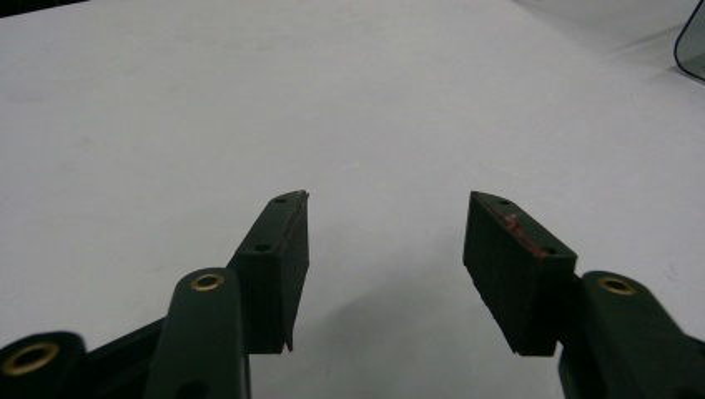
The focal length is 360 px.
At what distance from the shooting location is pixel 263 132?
0.613ft

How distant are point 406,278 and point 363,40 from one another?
0.18 meters

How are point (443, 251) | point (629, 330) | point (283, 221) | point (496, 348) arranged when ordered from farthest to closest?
1. point (443, 251)
2. point (496, 348)
3. point (283, 221)
4. point (629, 330)

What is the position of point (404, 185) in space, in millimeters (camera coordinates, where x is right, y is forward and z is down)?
(23, 157, -6)

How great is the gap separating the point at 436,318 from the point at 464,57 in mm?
171

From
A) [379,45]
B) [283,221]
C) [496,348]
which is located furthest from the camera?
[379,45]

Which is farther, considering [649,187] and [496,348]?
[649,187]

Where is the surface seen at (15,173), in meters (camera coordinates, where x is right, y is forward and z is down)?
(-0.166, 0.177, -0.013)

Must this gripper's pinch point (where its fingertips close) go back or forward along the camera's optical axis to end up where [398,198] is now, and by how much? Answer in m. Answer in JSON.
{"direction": "forward", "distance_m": 0.039}

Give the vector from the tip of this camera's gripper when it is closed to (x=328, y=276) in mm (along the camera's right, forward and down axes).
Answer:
(-18, 17, 20)

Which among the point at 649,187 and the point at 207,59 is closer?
the point at 649,187

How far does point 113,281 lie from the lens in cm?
13.4

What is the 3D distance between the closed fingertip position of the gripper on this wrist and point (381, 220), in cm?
3.2

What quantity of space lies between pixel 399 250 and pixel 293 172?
6.3cm

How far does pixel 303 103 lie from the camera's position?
201mm

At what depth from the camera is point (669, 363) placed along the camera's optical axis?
0.164ft

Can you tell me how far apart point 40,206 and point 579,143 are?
24.9 cm

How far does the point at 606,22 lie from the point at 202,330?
304 millimetres

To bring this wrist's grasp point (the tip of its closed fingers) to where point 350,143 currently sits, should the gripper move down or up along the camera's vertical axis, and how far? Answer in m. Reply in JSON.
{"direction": "up", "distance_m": 0.035}

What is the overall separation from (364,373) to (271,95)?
158 mm

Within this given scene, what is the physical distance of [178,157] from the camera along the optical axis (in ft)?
0.58

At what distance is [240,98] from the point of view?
0.683ft

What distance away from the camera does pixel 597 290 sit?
0.213 ft

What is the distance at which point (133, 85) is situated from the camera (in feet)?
0.74

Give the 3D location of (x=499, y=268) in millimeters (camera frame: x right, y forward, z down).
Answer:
(34, 83, 16)

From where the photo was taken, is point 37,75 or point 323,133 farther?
point 37,75

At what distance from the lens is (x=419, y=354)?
111mm
